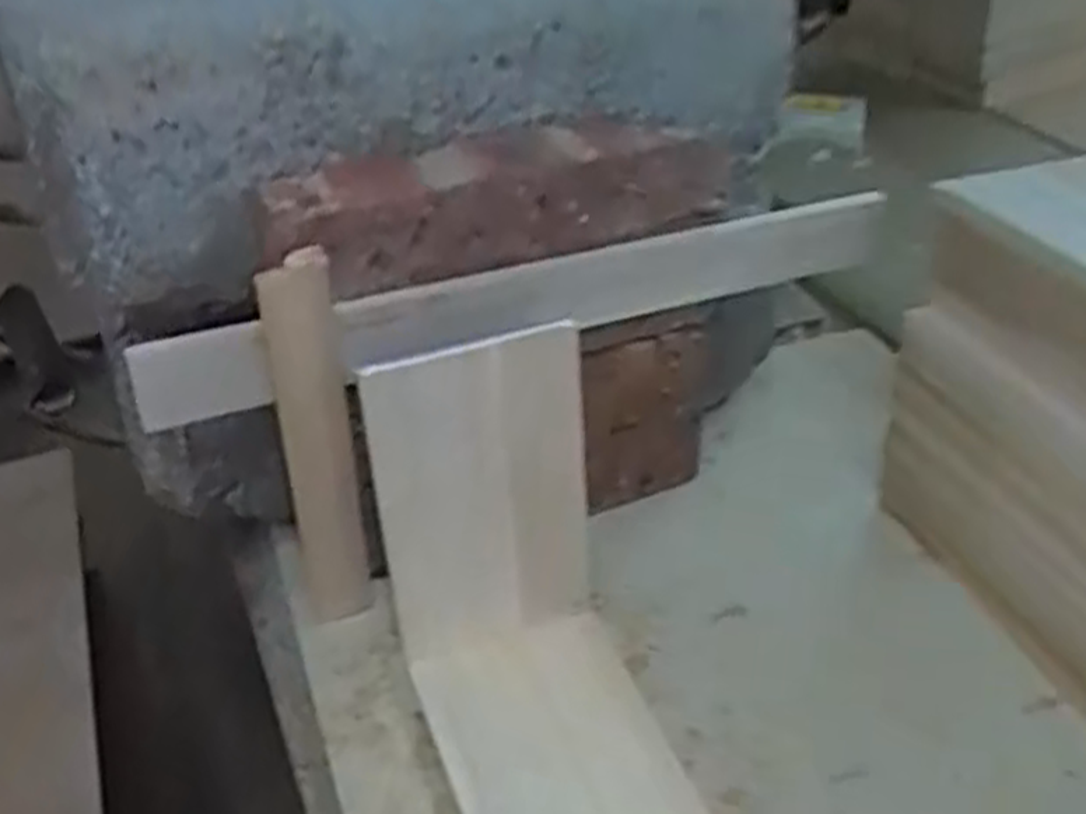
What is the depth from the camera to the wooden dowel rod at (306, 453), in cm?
48.6
